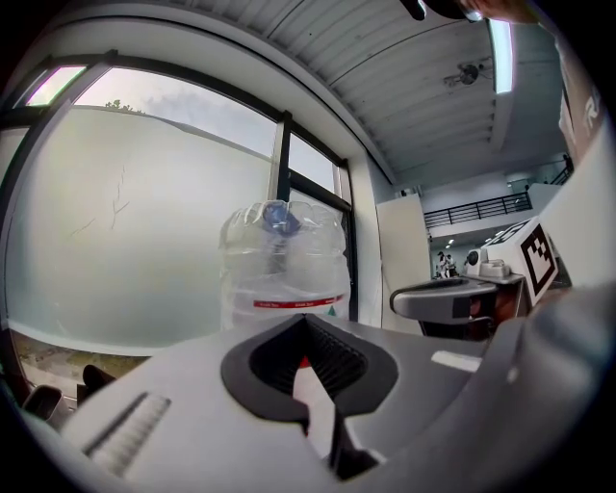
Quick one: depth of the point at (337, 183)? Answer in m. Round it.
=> 1.70 m.
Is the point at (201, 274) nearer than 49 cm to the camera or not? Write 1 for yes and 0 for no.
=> 0
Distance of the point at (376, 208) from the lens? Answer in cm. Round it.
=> 138 cm.
